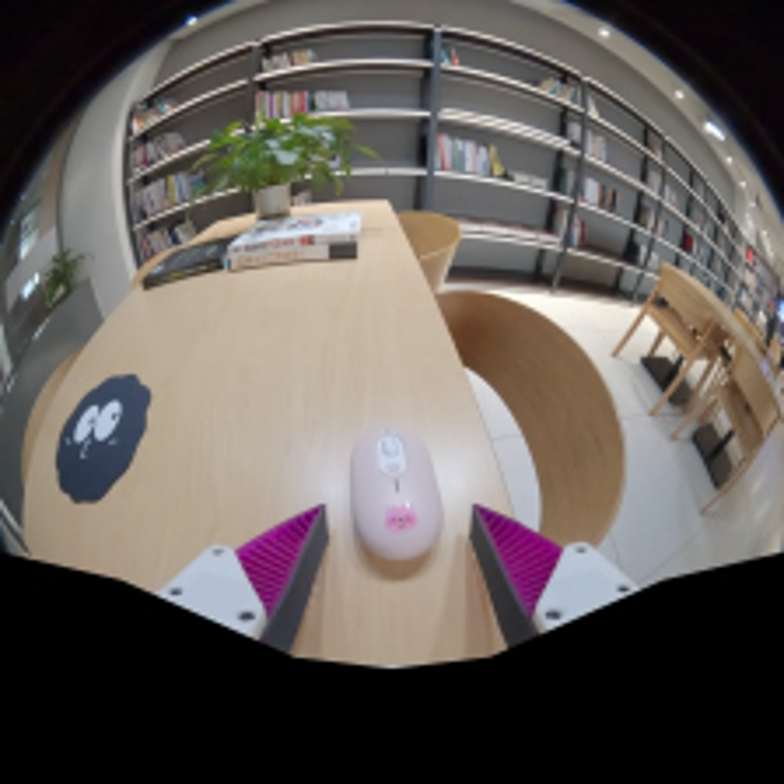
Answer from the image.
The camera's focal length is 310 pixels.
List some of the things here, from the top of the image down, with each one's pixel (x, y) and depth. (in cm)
1. book: [341, 229], 52.9 cm
2. wooden chair: [435, 239], 90.8 cm
3. book: [344, 250], 52.3 cm
4. book: [194, 260], 52.2 cm
5. wooden table: [264, 383], 30.0 cm
6. wooden chair: [561, 404], 39.2 cm
7. pink computer mouse: [393, 481], 19.1 cm

